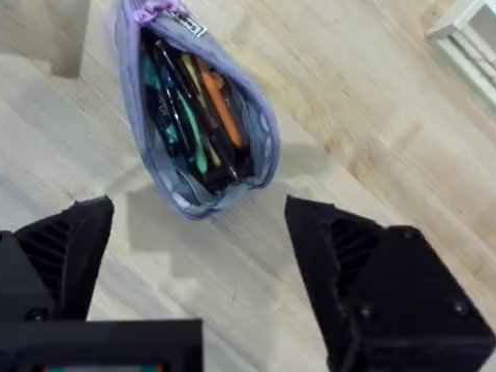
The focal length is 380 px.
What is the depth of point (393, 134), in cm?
39.7
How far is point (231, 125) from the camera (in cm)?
36.0
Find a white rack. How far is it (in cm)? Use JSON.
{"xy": [482, 41], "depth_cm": 38.2}
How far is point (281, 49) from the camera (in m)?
0.383
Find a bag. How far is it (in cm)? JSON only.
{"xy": [194, 114], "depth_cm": 35.2}
